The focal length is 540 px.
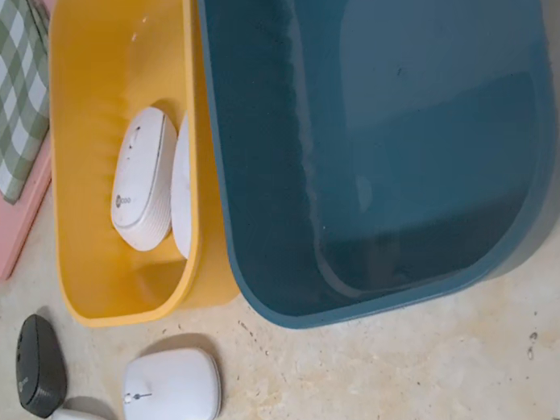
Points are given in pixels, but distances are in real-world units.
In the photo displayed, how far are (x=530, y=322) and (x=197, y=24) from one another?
0.227 meters

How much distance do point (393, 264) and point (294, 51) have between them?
5.40 inches

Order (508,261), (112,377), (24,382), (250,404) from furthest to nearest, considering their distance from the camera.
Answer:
(24,382) > (112,377) > (250,404) > (508,261)

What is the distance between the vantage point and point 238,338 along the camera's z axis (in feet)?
1.189

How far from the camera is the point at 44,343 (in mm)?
507

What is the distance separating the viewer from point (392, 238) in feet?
0.942

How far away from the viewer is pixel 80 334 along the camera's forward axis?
1.641 ft

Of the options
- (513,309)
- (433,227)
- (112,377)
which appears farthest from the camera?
(112,377)

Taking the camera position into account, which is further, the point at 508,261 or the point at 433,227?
the point at 433,227

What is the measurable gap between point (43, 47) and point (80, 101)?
140 mm

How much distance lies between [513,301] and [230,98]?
0.573 ft

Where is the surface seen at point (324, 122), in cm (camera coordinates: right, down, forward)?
(2.7, -4.4, 32.6)

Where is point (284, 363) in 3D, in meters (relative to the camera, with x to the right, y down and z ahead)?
(0.003, 0.091, 0.332)

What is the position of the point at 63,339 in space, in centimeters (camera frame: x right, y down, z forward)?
(-20.6, 11.9, 51.9)

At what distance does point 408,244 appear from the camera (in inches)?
11.04

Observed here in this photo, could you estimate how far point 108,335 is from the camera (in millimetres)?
469

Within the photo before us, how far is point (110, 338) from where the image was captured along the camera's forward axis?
1.529 ft

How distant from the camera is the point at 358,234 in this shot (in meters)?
0.301

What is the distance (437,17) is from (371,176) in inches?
3.10

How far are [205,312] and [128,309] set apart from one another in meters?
0.056

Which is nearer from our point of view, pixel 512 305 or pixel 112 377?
pixel 512 305

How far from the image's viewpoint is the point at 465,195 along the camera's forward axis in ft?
0.865

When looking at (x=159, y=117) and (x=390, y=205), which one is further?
(x=159, y=117)
